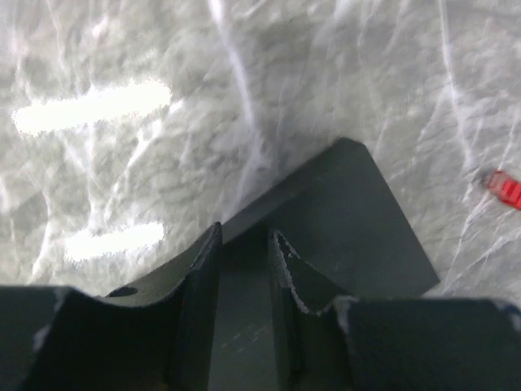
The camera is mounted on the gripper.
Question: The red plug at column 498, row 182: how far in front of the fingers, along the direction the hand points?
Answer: 53 millimeters.

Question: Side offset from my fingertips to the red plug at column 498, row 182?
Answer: 154 millimeters right.

